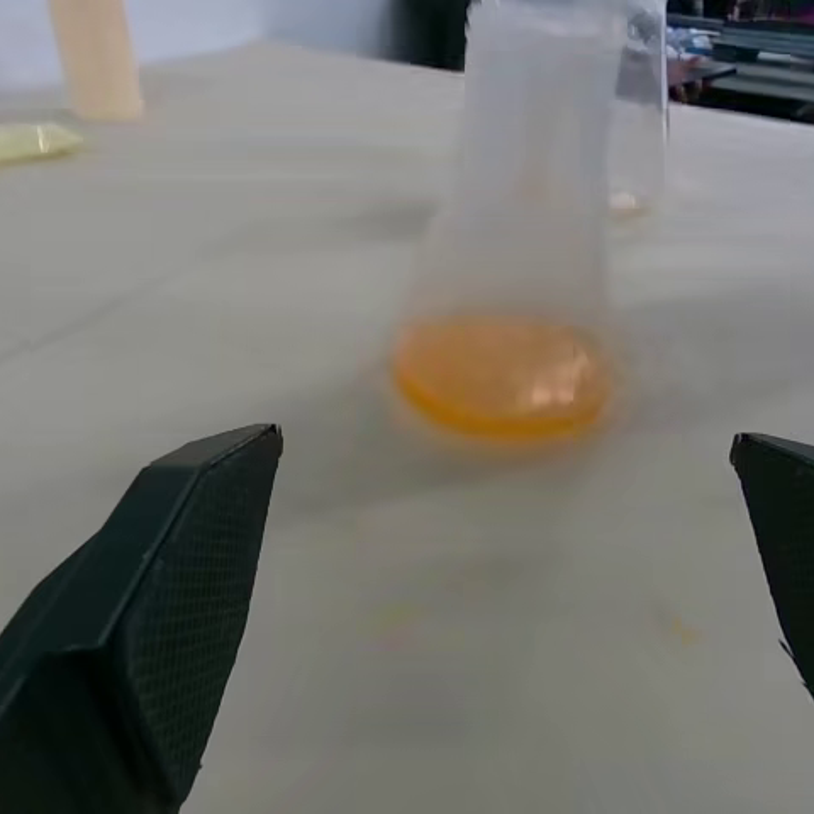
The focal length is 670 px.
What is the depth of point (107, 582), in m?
0.06
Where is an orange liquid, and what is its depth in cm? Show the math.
Location: (560, 385)
Edges: (394, 377), (611, 377)
Size in the image = 611 - 394 = 217 px
Actual size ~ 8.3 cm
Distance from the camera = focal length * actual size / size in the image = 670 * 8.3 / 217 = 25.6 cm
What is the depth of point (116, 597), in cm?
5.8
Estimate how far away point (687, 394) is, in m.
0.25
